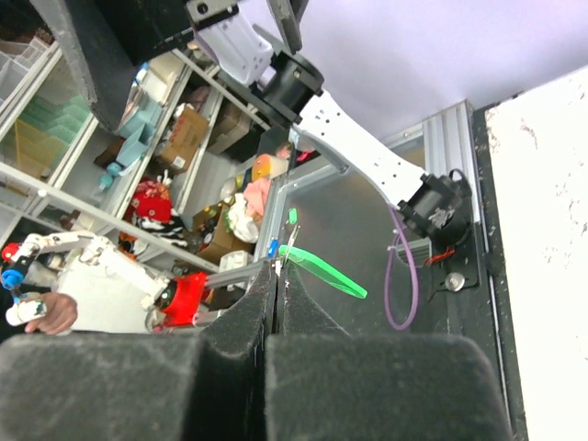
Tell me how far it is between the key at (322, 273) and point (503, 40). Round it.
~0.7 m
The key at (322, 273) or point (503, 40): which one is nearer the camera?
Going with the key at (322, 273).
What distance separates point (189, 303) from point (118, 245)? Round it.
Roughly 1.4 m in a straight line.
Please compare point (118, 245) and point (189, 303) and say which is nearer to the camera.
Point (189, 303) is closer to the camera.
